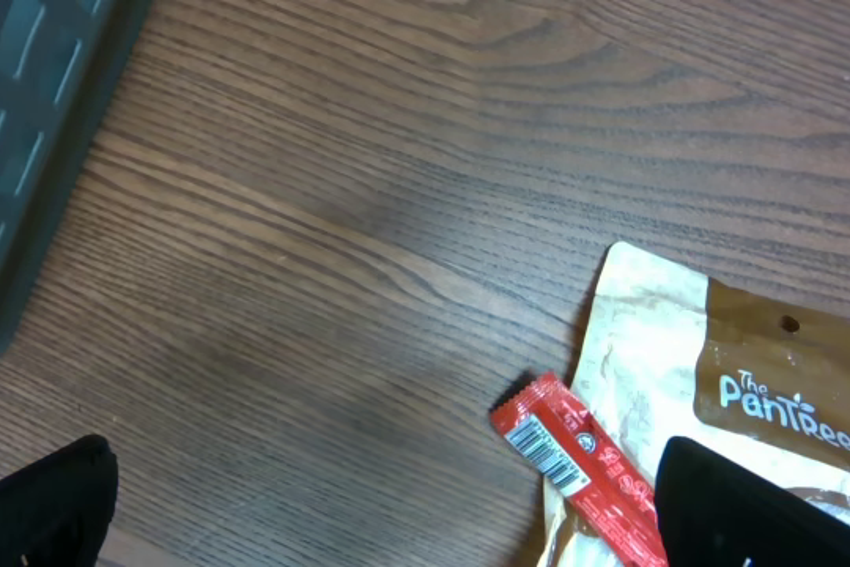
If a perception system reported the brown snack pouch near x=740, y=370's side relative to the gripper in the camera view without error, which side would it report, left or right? right
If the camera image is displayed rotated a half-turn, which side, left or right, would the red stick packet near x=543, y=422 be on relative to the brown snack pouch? right
